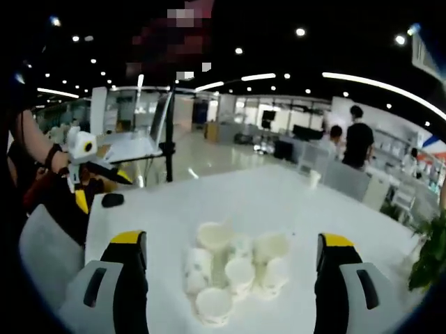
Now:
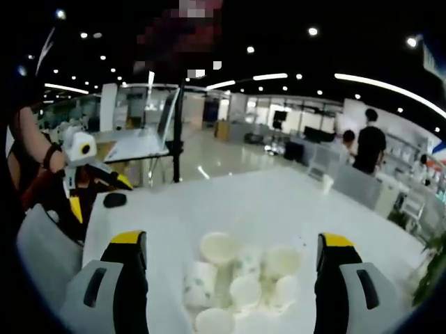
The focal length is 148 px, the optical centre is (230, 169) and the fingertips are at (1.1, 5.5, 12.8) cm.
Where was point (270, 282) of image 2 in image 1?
[262, 266]
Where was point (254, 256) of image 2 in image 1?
[245, 242]
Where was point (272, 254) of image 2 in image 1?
[262, 240]
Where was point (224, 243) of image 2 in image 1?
[218, 231]
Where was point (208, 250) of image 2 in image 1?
[203, 238]
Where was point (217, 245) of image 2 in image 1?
[211, 233]
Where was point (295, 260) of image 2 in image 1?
[284, 245]
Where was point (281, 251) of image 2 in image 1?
[270, 238]
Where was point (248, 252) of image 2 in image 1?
[240, 239]
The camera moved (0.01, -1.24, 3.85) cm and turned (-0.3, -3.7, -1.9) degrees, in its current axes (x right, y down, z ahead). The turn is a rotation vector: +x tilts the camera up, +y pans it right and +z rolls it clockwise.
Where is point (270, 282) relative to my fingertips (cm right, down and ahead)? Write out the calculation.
In image 1: (262, 266)
Lens distortion: too large to triangulate
Estimated depth ~ 19.5 cm
Right of the camera ~ 7.0 cm
Down from the camera ~ 19.9 cm
From the fingertips = (right, down, depth) - fingertips = (7.0, 19.9, 19.5) - (1.1, 5.5, 12.8) = (5.9, 14.4, 6.7) cm
Would closing now pinch that exact spot? no
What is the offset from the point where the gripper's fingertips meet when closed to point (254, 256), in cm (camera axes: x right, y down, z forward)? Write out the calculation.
In image 1: (245, 242)
Lens distortion: too large to triangulate
Estimated depth ~ 26.1 cm
Right of the camera ~ 4.7 cm
Down from the camera ~ 17.7 cm
From the fingertips = (right, down, depth) - fingertips = (4.7, 17.7, 26.1) - (1.1, 5.5, 12.8) = (3.6, 12.2, 13.3) cm
Would closing now pinch that exact spot? no
